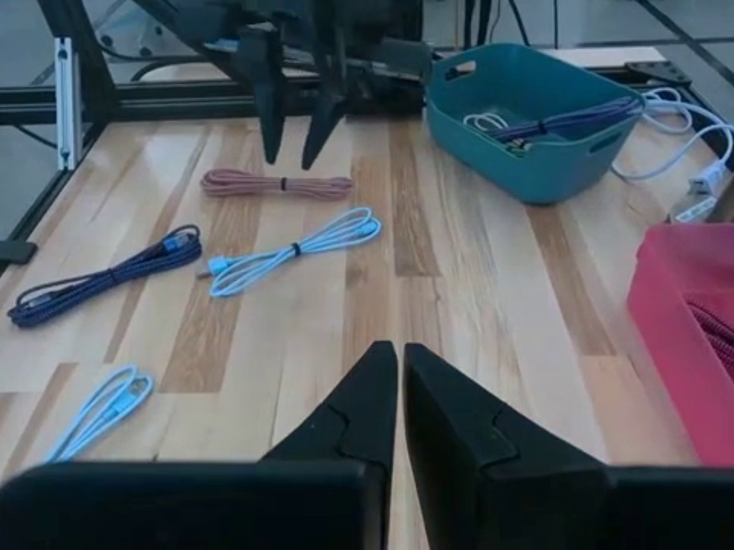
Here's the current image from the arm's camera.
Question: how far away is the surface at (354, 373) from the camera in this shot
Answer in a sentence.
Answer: The depth at the surface at (354, 373) is 0.088 meters.

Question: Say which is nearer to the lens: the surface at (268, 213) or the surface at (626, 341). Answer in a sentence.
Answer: The surface at (268, 213) and the surface at (626, 341) differ in depth, and the closer of them is the surface at (626, 341).

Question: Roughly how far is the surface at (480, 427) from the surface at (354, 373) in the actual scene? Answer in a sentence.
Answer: The direct distance between the surface at (480, 427) and the surface at (354, 373) works out to 0.027 meters.

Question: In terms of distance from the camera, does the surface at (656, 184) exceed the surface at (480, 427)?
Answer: yes

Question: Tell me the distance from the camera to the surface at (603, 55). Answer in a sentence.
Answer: Seen from the camera, the surface at (603, 55) lies at a depth of 0.736 meters.

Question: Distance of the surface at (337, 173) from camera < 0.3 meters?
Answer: no

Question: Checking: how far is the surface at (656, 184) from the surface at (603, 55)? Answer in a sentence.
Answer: The surface at (656, 184) and the surface at (603, 55) sit about 0.315 meters from each other.

